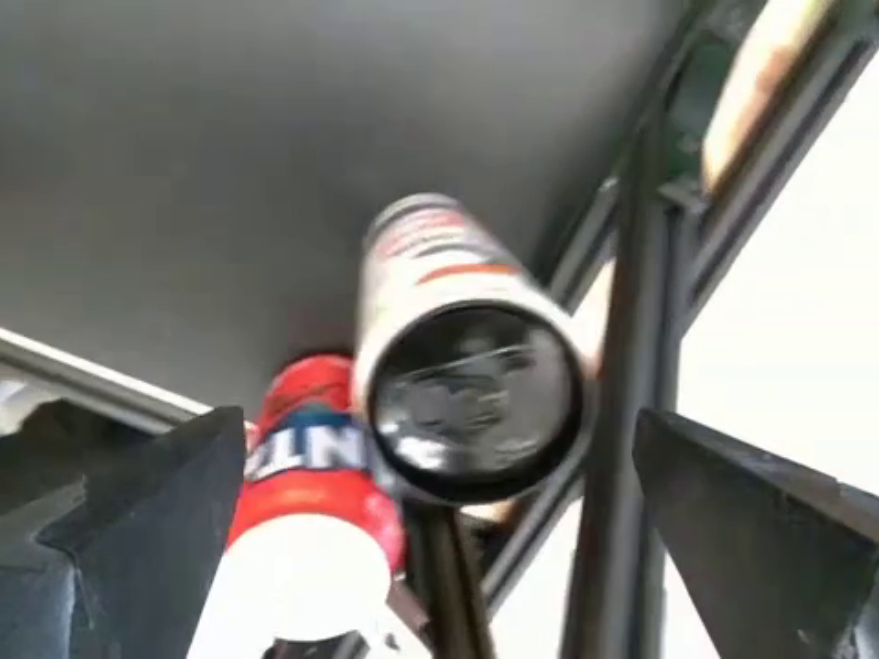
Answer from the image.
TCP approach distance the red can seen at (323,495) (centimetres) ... 6.9
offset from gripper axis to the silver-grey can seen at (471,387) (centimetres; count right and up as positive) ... (+1.6, -2.6)
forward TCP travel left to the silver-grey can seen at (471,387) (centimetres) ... 7.2
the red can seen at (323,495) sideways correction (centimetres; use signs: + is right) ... -3.1
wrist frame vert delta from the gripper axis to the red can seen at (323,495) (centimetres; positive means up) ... -6.4
